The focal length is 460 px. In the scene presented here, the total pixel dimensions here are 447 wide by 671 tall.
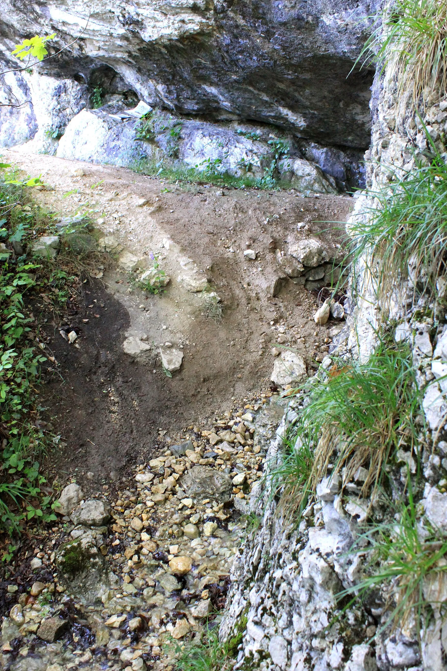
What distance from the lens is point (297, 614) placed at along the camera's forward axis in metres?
1.92

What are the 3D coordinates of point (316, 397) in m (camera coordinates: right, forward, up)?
(0.48, 2.38, -0.32)

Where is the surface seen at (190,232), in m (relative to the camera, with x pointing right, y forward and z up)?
(-0.43, 5.94, 1.32)

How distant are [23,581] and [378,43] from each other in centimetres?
423

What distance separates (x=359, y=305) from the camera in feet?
9.33

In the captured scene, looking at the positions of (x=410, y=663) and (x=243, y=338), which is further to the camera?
(x=243, y=338)

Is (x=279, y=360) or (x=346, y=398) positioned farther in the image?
(x=279, y=360)

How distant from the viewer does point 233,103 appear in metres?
8.86

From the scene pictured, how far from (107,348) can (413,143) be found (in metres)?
3.18

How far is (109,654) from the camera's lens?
267cm

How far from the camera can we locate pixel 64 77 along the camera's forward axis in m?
10.2

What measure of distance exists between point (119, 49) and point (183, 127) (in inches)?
68.7

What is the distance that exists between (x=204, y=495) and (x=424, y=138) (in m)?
2.86

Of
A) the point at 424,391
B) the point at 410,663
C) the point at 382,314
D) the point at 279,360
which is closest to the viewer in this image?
the point at 410,663

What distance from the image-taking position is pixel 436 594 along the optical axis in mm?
1425

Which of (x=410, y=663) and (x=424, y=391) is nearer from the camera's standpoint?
(x=410, y=663)

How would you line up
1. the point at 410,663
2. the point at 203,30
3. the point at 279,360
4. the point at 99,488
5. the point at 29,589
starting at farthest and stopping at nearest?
the point at 203,30 → the point at 279,360 → the point at 99,488 → the point at 29,589 → the point at 410,663

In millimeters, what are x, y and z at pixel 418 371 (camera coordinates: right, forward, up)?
(778, 1871, -146)

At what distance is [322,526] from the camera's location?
1.99m

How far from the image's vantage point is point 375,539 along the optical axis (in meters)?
1.75

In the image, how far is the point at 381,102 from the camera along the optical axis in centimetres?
336

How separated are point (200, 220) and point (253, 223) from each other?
2.34 feet

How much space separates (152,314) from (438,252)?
136 inches
